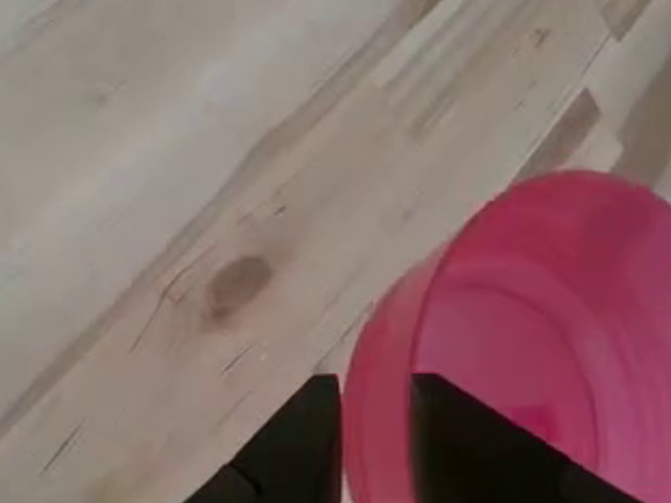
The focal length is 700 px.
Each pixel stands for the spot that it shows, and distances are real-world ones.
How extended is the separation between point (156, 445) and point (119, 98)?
124mm

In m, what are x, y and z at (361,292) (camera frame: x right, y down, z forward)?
(0.011, 0.018, 0.298)

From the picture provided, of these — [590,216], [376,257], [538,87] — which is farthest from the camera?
[538,87]

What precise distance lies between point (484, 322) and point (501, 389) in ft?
0.060

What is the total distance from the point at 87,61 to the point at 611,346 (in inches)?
7.57

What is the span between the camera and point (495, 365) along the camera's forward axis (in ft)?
0.606

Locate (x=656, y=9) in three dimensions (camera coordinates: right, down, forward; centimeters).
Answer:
(18.9, -14.2, 42.4)

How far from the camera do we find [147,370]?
9.71 inches

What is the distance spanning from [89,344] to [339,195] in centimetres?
11.8

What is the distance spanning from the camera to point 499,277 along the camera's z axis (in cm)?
18.5

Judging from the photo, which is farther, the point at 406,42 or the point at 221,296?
the point at 406,42

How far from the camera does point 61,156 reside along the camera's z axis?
0.237 m

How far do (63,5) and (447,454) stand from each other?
0.720 feet

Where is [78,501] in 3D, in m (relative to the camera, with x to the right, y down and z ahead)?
(-0.086, 0.084, 0.230)

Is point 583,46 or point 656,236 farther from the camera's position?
point 583,46

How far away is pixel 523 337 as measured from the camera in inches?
7.42

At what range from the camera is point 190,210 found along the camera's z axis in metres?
0.260

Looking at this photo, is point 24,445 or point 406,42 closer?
point 24,445

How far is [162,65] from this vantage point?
25.9cm

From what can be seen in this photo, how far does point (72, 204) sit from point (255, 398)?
9.8 centimetres

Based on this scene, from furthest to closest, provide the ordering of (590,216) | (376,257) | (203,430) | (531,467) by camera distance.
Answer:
(376,257), (203,430), (590,216), (531,467)

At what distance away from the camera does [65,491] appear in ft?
0.750

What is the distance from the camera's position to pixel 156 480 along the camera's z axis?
24.5 centimetres
